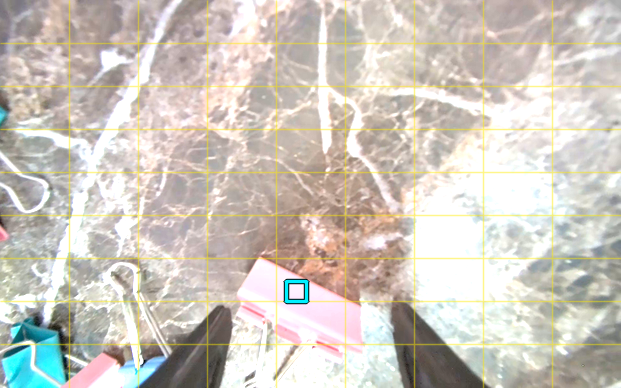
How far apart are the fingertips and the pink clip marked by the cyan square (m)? Approx. 0.014 meters.
